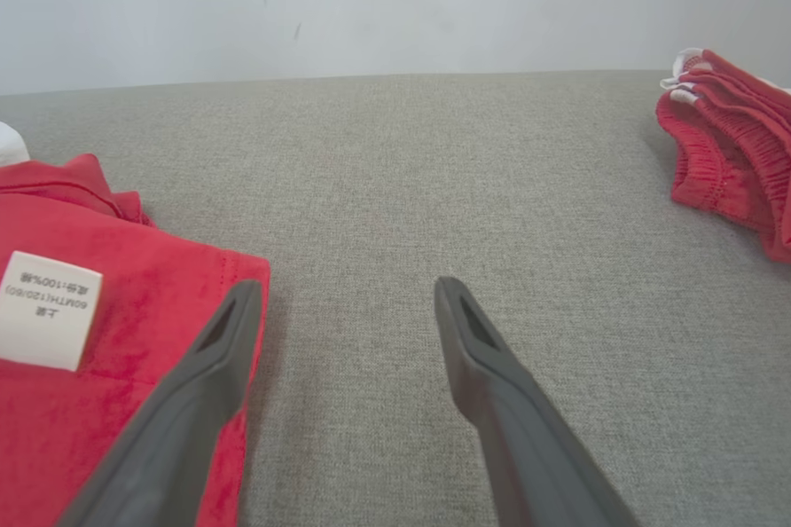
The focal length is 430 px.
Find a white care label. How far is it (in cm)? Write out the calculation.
Pixel: (45, 302)
Edge pixels: (28, 362), (56, 261)
Span in the image = √((56 - 28)² + (362 - 261)²) = 105 px
Real span ≈ 3.1 cm
Distance = focal length · real span / span in the image = 430 · 3.1 / 105 = 12.7 cm
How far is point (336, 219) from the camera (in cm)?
22.9
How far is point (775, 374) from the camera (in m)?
0.16
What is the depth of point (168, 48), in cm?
54.7
